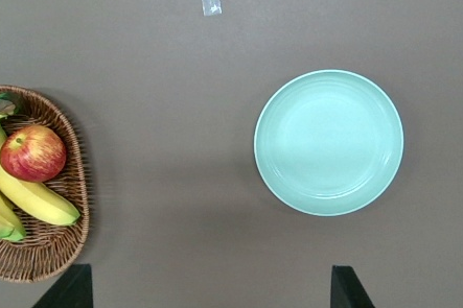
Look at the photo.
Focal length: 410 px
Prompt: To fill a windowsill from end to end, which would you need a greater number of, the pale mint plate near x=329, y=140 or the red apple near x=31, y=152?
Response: the red apple

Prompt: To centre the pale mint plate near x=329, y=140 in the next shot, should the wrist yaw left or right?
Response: right

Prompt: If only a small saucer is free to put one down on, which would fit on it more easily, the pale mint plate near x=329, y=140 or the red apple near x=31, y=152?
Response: the red apple

